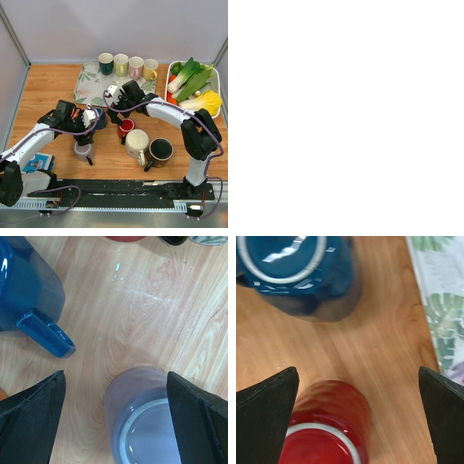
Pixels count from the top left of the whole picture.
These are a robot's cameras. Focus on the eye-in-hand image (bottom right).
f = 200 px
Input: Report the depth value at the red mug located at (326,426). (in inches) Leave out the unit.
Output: 5.7
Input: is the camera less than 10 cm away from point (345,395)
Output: No
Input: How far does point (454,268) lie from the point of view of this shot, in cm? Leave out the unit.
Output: 20.0
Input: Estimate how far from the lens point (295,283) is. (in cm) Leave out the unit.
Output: 11.0
